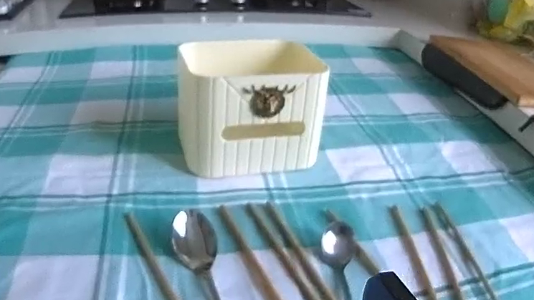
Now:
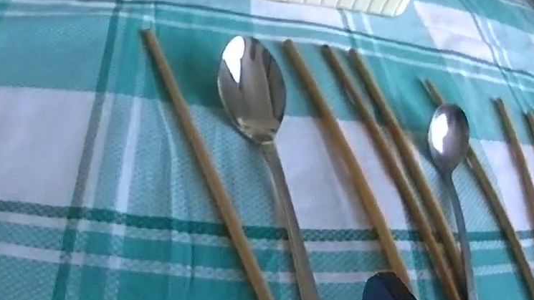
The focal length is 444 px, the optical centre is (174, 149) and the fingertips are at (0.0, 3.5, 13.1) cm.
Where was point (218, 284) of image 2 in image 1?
out of view
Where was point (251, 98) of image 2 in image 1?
[192, 246]
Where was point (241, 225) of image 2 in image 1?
out of view
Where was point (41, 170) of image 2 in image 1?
out of view
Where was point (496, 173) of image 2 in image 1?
[386, 259]
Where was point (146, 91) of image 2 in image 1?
[129, 251]
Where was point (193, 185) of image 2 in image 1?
out of view
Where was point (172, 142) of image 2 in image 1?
[147, 278]
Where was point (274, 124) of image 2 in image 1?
[209, 259]
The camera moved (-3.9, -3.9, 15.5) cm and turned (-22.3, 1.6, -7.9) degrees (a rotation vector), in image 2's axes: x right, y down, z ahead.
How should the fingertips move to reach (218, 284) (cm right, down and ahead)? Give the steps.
Same point in image 1: out of view, so can't triangulate
Depth ≈ 19.1 cm
Right of the camera ≈ 2.0 cm
Down from the camera ≈ 6.1 cm
From the fingertips = (right, down, depth) − fingertips = (2.0, 6.1, 19.1) − (0.0, 3.5, 13.1) = (2.0, 2.6, 6.0) cm
Between the fingers? no
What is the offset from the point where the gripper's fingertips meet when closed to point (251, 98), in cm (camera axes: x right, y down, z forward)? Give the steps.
Same point in image 1: (192, 246)
Lens distortion: small
With the camera's turn undone = (192, 246) rotated by (22.3, -1.6, 7.9) degrees = (178, 72)
Shift in x = 178 − 251 = -73 px
Pixels from centre = 178 − 174 = 4 px
Depth = (focal length × move right − pixels from centre × move ahead) / shift = (444 × (-3.9) − 4 × 15.5) / (-73) = (-1731.6 − 62) / (-73) = -1793.6 / (-73) = 24.6 cm
Right of the camera = (x − centre x) × depth / focal length = (251 − 174) × 24.6 / 444 = 4.3 cm
Down from the camera = (y − centre y) × depth / focal length = (98 − 149) × 24.6 / 444 = -2.8 cm
From the fingertips = (right, down, depth) − fingertips = (4.3, -2.8, 24.6) − (0.0, 3.5, 13.1) = (4.3, -6.3, 11.5) cm
Between the fingers? no
